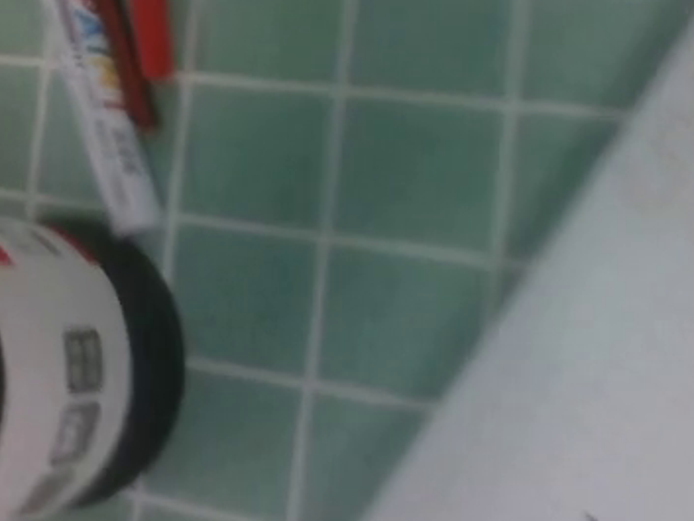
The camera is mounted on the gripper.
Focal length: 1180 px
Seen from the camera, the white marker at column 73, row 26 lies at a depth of 35.3 cm.
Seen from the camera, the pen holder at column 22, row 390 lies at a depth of 27.2 cm.
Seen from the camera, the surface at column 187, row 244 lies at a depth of 34.5 cm.
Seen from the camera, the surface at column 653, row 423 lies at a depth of 27.9 cm.
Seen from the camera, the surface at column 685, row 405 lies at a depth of 27.6 cm.
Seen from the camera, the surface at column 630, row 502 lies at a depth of 28.0 cm.
